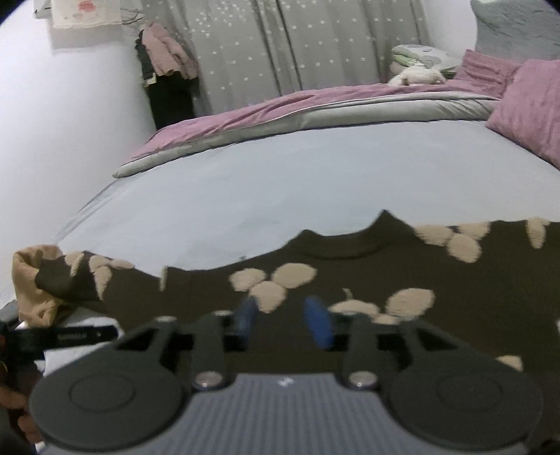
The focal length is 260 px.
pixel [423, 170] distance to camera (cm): 46.1
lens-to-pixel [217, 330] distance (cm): 7.8
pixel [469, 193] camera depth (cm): 36.2
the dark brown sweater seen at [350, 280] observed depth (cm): 27.8
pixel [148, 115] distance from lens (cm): 206.1
